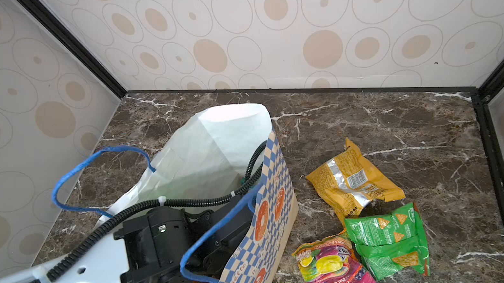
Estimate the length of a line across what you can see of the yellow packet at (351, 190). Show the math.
Actual span ≈ 12.8 cm
Edge pixels: (333, 208), (376, 167)
Span in the image = √((376 - 333)² + (208 - 167)²) = 59 px
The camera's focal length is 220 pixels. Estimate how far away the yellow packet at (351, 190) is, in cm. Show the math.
Depth = focal length · actual span / span in the image = 220 · 12.8 / 59 = 47.7 cm
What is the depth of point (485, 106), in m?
0.571
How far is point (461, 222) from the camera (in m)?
0.437
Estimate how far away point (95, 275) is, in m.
0.202
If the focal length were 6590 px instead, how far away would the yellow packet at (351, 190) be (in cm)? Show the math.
Depth = focal length · actual span / span in the image = 6590 · 12.8 / 59 = 1429.7 cm
